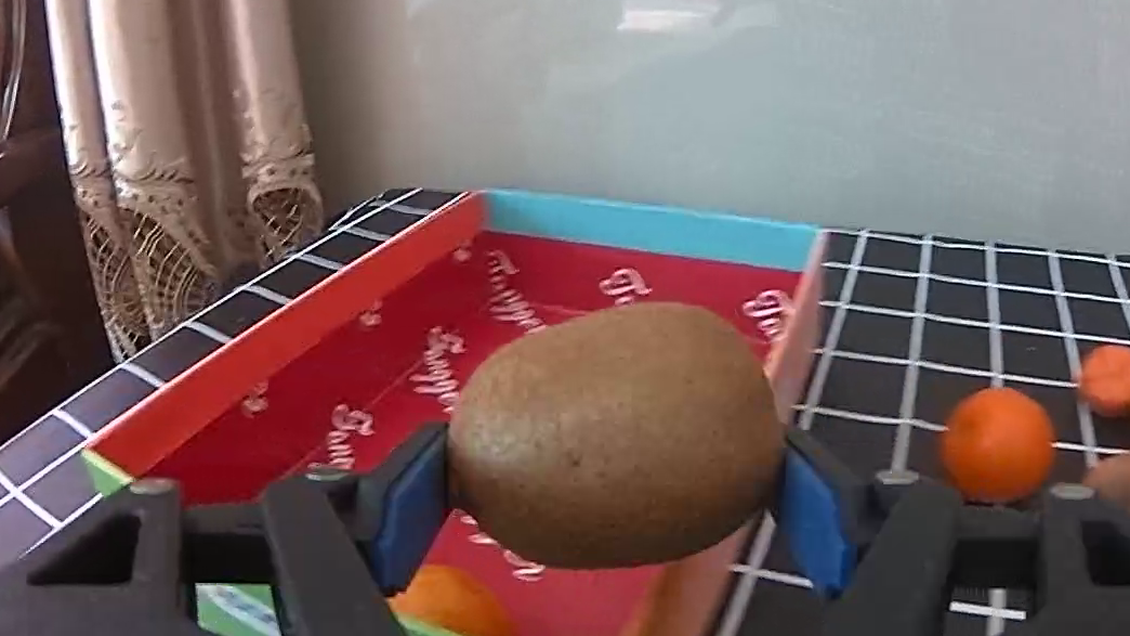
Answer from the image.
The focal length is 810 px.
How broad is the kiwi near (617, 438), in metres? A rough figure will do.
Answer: 0.05m
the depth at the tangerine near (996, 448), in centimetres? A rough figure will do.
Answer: 24cm
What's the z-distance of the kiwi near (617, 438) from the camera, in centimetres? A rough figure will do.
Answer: 11cm
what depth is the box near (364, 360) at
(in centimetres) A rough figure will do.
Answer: 32cm
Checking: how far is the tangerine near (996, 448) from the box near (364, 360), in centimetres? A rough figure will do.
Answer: 24cm
